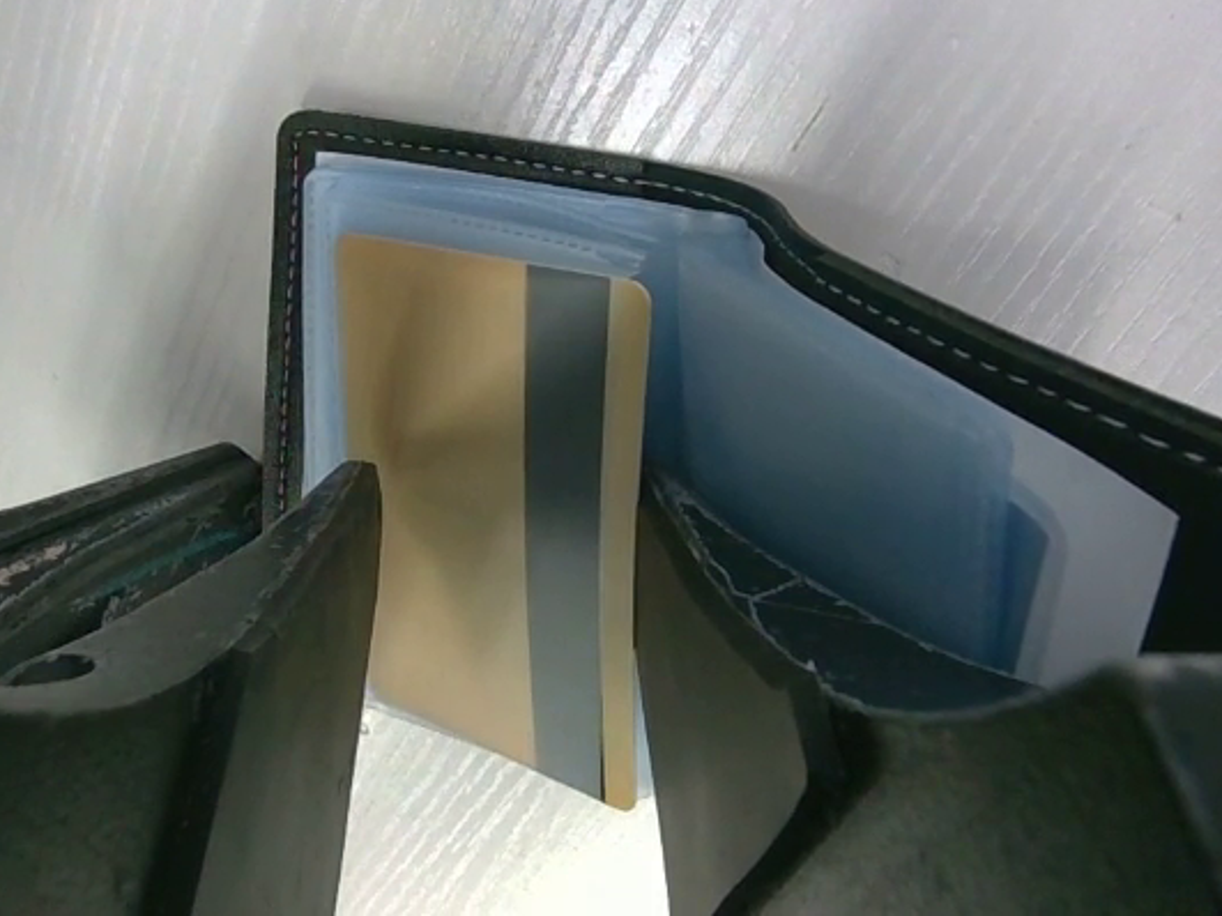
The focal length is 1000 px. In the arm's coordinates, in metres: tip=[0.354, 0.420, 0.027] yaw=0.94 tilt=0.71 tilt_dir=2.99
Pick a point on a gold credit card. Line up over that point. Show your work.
Gold credit card: pixel (495, 346)
Going straight down, the gripper lands at: (497, 479)
Error right in the image ~ 0.002 m
Error up in the image ~ 0.021 m
Image right, in the arm's axes = (cos(yaw), sin(yaw)) = (cos(0.94), sin(0.94)) = (0.590, 0.808)
Image up, in the arm's axes = (-sin(yaw), cos(yaw)) = (-0.808, 0.590)
Move = error right * image right + error up * image up = 0.002 * (0.590, 0.808) + 0.021 * (-0.808, 0.590) = (-0.016, 0.014) m
Target = tip + move = (0.354, 0.420) + (-0.016, 0.014) = (0.338, 0.434) m
Distance to move = sqrt((-0.016)**2 + 0.014**2) = 0.021 m
Lined up already (within 0.02 m)? 0.021 >= 0.02, so no
